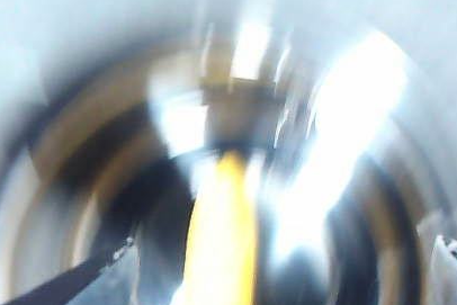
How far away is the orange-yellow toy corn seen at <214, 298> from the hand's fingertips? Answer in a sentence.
The distance separating the orange-yellow toy corn seen at <214, 298> from the fingertips is 0.153 metres.
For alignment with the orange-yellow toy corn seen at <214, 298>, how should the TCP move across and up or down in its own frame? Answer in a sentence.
The sideways and vertical offset from the gripper's axis to the orange-yellow toy corn seen at <214, 298> is 0.042 metres to the left and 0.097 metres down.
